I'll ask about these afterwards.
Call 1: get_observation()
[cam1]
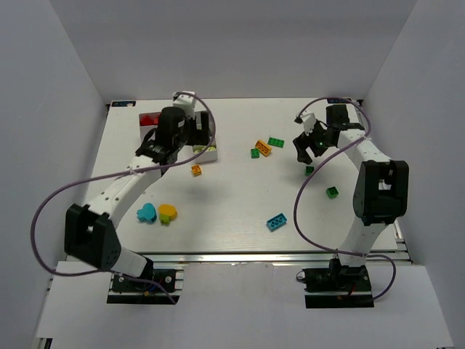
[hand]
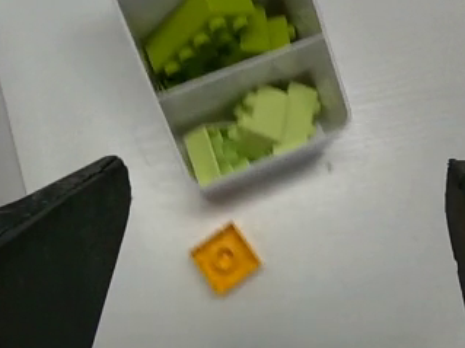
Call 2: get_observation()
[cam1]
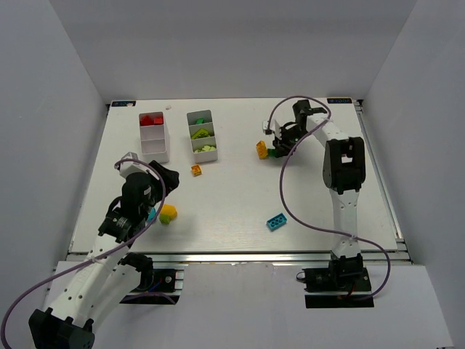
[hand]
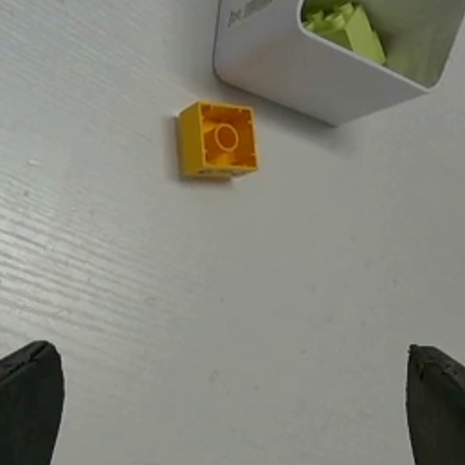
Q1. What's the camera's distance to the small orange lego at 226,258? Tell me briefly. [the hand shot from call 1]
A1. The small orange lego at 226,258 sits about 340 millimetres away.

